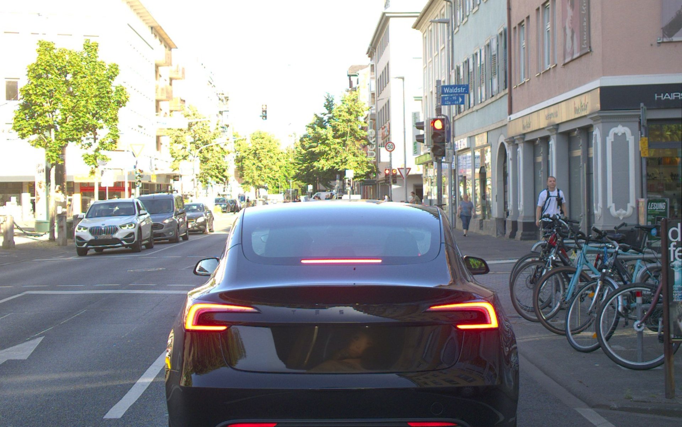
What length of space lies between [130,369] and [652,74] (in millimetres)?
19095

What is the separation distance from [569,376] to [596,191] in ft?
67.2

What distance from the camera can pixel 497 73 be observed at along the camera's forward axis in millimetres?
45037

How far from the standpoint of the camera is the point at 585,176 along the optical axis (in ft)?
106

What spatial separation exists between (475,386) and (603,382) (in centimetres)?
424

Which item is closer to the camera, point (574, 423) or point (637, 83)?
point (574, 423)

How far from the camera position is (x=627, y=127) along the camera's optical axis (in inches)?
1066

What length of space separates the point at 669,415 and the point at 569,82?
971 inches

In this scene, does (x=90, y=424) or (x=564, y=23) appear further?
(x=564, y=23)

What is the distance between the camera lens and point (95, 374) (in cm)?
1024

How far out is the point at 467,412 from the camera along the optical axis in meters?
5.72

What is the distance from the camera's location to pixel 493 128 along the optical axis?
45851 mm

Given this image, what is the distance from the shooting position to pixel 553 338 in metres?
12.5

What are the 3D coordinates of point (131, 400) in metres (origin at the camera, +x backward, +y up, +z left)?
(-8.94, -1.40, 1.52)

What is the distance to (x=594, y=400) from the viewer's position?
8.88 metres

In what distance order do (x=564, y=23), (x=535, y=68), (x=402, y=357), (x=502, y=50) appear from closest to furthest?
1. (x=402, y=357)
2. (x=564, y=23)
3. (x=535, y=68)
4. (x=502, y=50)

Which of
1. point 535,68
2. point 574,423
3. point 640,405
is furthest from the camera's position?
point 535,68

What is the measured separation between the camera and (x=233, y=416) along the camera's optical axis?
18.8ft

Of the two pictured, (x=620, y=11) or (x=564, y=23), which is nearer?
(x=620, y=11)

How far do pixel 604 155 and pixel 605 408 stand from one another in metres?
19.8

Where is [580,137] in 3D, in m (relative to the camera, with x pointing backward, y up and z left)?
(-32.20, 1.89, -6.39)

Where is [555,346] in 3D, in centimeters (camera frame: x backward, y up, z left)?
(-1185, -132, -211)

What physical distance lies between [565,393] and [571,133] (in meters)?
23.6
